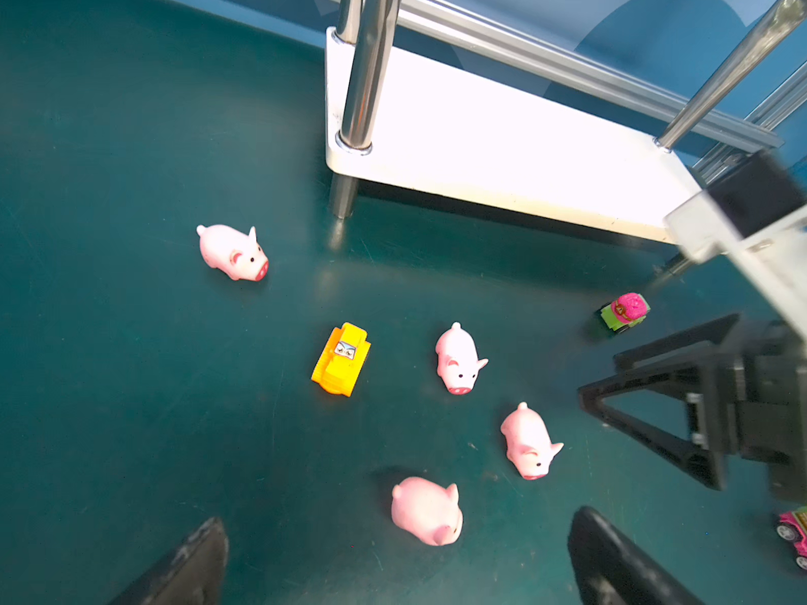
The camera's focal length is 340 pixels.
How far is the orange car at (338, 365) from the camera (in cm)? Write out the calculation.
Actual size ≈ 4.6 cm
Edge pixels: (328, 392), (355, 326)
Size in the image = sqrt((355 - 328)^2 + (392 - 326)^2) = 71 px
Distance from the camera = focal length * actual size / size in the image = 340 * 4.6 / 71 = 22.0 cm
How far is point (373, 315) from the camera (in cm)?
27.8
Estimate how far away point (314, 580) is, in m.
0.19
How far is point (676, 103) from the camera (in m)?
0.53
